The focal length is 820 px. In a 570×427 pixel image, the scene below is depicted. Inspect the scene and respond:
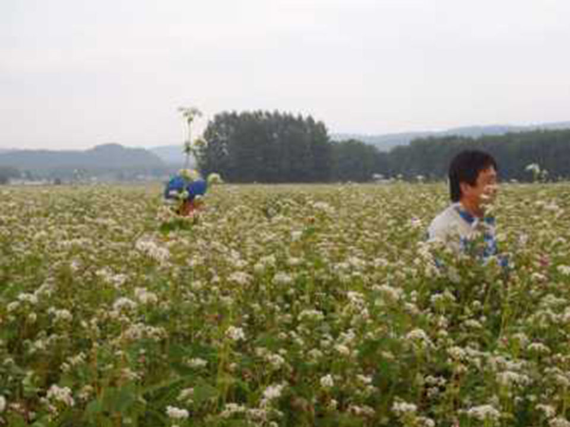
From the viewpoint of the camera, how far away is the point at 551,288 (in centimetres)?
638

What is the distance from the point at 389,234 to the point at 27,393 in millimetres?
6103

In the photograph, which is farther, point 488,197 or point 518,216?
point 518,216

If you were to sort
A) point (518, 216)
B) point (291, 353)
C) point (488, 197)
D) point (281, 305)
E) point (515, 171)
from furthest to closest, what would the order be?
point (515, 171), point (518, 216), point (488, 197), point (281, 305), point (291, 353)

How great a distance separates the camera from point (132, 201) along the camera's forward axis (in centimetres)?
1664

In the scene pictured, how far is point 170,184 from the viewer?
8.16 meters

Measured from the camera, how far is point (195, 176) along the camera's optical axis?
557cm

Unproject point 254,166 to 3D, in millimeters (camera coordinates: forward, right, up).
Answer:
(68812, -2560, 3902)

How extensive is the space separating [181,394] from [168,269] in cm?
171

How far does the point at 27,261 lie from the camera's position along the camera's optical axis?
19.9 ft

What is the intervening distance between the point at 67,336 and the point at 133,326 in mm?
650

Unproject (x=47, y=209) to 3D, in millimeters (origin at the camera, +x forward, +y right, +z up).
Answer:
(13508, -3908, 63)

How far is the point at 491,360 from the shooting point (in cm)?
401

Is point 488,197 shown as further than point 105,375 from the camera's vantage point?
Yes

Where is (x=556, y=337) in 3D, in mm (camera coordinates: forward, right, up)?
(5059, 1672, -762)

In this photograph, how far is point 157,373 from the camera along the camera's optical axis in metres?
4.21

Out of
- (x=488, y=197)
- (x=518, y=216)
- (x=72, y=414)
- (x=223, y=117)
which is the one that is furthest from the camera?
(x=223, y=117)

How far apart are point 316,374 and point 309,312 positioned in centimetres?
38

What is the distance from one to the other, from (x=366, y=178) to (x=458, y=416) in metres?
66.8

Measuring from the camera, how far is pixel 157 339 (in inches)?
165

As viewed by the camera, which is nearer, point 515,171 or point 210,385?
point 210,385

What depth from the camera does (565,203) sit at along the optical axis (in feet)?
55.4

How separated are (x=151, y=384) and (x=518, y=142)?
202ft
